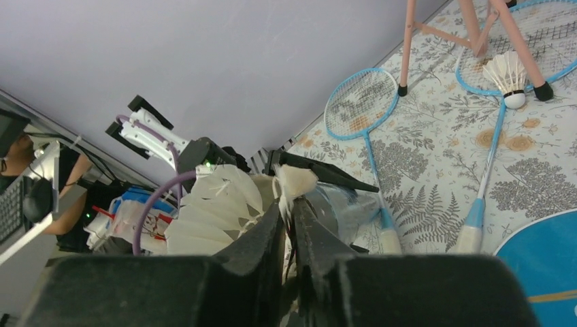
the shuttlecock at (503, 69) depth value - 456 millimeters
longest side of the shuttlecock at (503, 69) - 88 millimeters
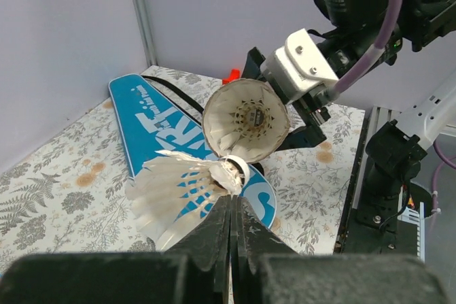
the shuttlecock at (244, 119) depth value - 246 millimeters
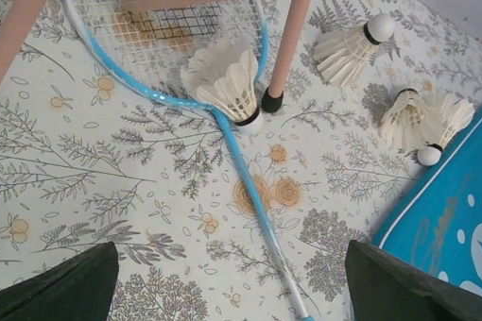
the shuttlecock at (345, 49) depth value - 430 millimeters
